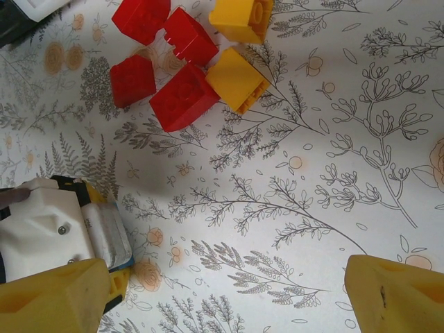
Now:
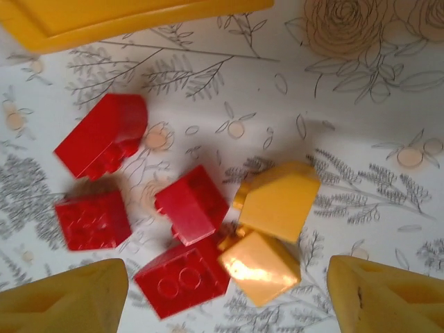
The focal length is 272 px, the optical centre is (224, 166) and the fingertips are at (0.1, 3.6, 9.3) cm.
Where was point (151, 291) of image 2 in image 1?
[160, 111]
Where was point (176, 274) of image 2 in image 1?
[177, 91]
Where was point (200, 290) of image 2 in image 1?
[191, 98]
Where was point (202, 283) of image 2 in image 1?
[193, 92]
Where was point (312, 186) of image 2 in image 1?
out of view
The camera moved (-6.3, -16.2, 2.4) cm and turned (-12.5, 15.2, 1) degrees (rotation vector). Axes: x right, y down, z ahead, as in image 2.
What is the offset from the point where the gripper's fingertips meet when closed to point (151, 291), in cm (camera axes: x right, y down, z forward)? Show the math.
Same point in image 1: (160, 111)
Lens distortion: small
Corrected for the turn = (160, 111) rotated by (12.5, -15.2, -1) degrees = (66, 37)
Disparity in y = 37 - 291 = -254 px
Pixels from centre = 37 - 166 = -129 px
Depth = (focal length × move down - pixels from centre × move ahead) / disparity = (272 × (-16.2) - (-129) × 2.4) / (-254) = (-4406.4 - (-309.6)) / (-254) = -4096.8 / (-254) = 16.1 cm
Right of the camera = (x - centre x) × depth / focal length = (151 - 224) × 16.1 / 272 = -4.3 cm
Down from the camera = (y - centre y) × depth / focal length = (291 - 166) × 16.1 / 272 = 7.4 cm
Offset = (right, down, depth) - fingertips = (-4.3, 7.4, 16.1) - (0.1, 3.6, 9.3) = (-4.4, 3.8, 6.8) cm
If I closed now, would that point be between the fingertips? no
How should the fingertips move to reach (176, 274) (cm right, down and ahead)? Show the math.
Same point in image 1: (177, 91)
Lens distortion: small
Corrected for the turn = (177, 91) rotated by (12.5, -15.2, -1) degrees = (86, 12)
Disparity in y = 12 - 274 = -262 px
Pixels from centre = 12 - 166 = -154 px
Depth = (focal length × move down - pixels from centre × move ahead) / disparity = (272 × (-16.2) - (-154) × 2.4) / (-262) = (-4406.4 - (-369.6)) / (-262) = -4036.8 / (-262) = 15.4 cm
Right of the camera = (x - centre x) × depth / focal length = (176 - 224) × 15.4 / 272 = -2.7 cm
Down from the camera = (y - centre y) × depth / focal length = (274 - 166) × 15.4 / 272 = 6.1 cm
Offset = (right, down, depth) - fingertips = (-2.7, 6.1, 15.4) - (0.1, 3.6, 9.3) = (-2.8, 2.5, 6.1) cm
If I closed now, would that point be between the fingertips? no
